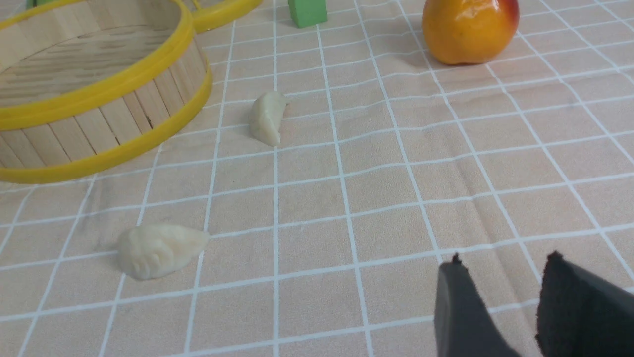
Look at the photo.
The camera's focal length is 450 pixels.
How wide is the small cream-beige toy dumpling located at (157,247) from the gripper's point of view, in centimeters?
I'd estimate 3.2 cm.
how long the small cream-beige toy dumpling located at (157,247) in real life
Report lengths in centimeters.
I'd put the small cream-beige toy dumpling located at (157,247) at 5.4 cm.
